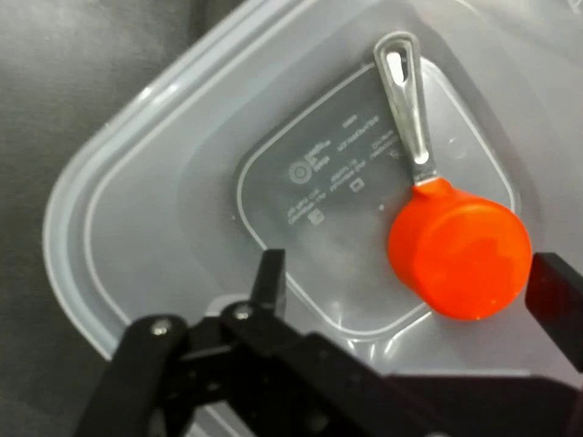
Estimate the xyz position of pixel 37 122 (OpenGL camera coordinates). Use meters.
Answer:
(-0.107, 0.040, -0.197)

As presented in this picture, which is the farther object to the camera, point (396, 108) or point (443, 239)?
point (396, 108)

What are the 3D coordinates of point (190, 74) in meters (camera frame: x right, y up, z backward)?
(-0.041, 0.060, -0.190)

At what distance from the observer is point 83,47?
191 mm

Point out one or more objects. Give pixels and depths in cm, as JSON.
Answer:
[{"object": "metal handle", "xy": [408, 109], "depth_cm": 19.4}, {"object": "orange measuring cup", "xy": [466, 260], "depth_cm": 17.4}]

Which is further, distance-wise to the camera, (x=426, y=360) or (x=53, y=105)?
(x=426, y=360)

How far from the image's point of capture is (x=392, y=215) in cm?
21.0

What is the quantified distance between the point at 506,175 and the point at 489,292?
0.207 ft

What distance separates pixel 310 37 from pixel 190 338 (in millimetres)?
137

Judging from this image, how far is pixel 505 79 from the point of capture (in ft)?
0.64

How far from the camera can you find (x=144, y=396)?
8.6 cm

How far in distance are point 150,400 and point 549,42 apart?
0.688 feet

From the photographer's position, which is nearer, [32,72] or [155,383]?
[155,383]

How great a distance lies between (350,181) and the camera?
20.6 cm

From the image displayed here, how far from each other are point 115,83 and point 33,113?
3.7 cm

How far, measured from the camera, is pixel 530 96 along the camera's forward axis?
0.20 metres

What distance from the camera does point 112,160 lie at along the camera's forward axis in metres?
0.19

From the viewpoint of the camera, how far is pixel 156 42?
0.19m
